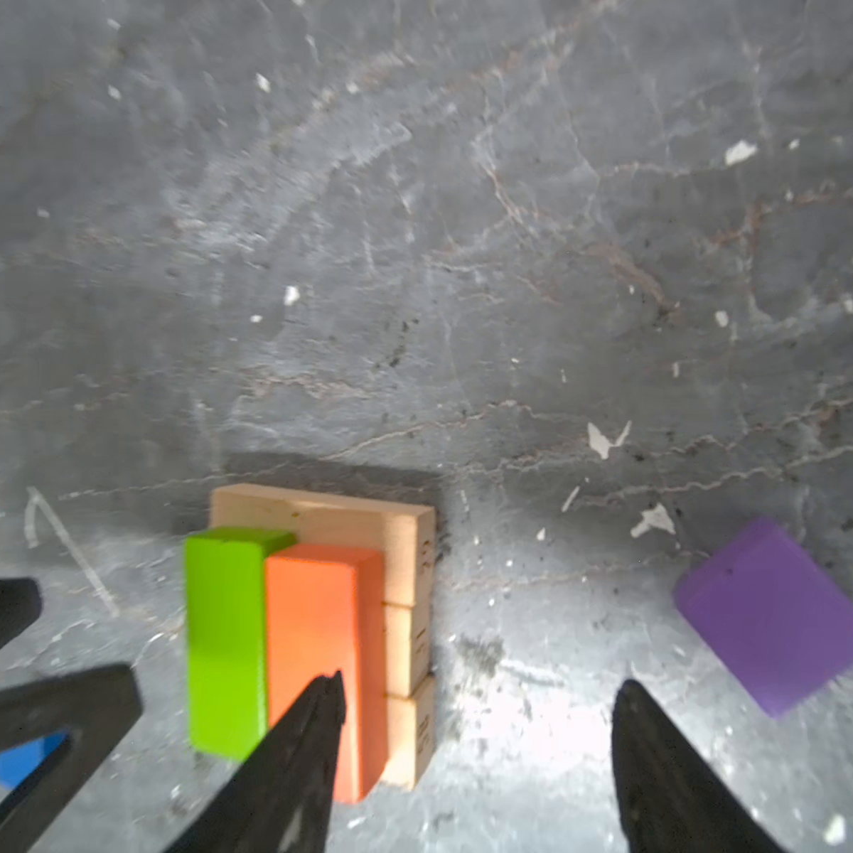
- If the next step is backing off from the purple block at (x=787, y=632), which way, left or right in the camera image, should the gripper head?
1. right
2. left
- 2.
- Facing the same way as the lens, would the purple block at (x=787, y=632) be off to your right or left?
1. left
2. right
- 2.
